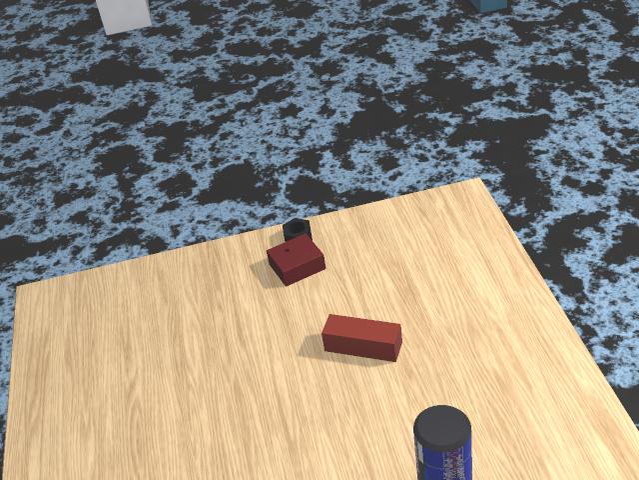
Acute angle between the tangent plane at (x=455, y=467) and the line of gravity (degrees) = 0
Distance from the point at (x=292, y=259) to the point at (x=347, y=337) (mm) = 169
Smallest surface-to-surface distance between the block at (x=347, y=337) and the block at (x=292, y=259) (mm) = 107
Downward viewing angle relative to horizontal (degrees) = 40
